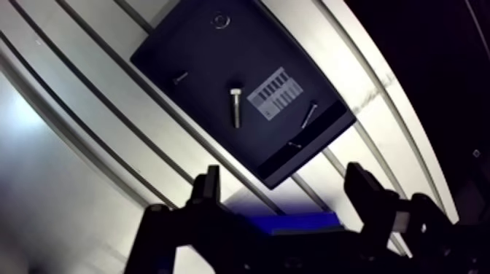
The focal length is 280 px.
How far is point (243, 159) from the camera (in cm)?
31.3
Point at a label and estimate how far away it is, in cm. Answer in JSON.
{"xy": [275, 93], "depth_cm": 29.2}
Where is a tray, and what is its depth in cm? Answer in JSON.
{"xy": [197, 44], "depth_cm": 27.3}
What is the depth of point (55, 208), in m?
0.366
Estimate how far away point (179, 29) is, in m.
0.266
